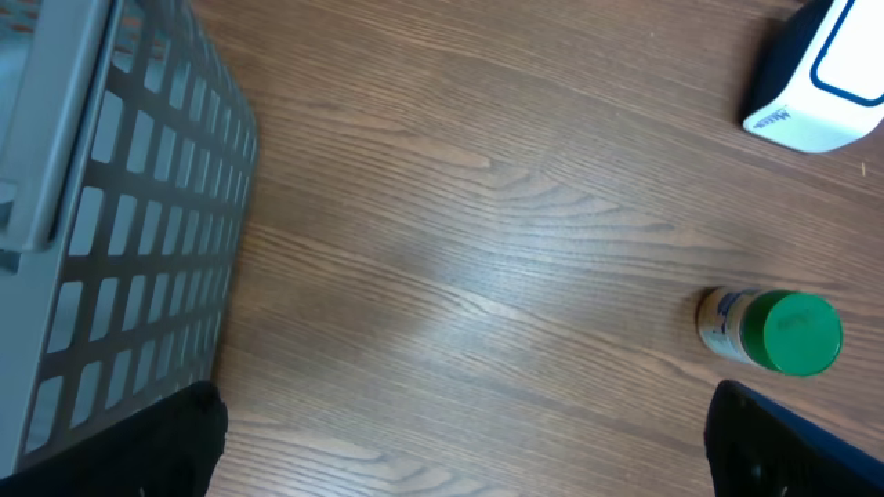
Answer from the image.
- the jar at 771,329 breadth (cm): 6.5
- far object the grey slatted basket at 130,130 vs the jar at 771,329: jar
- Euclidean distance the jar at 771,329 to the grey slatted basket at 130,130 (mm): 424
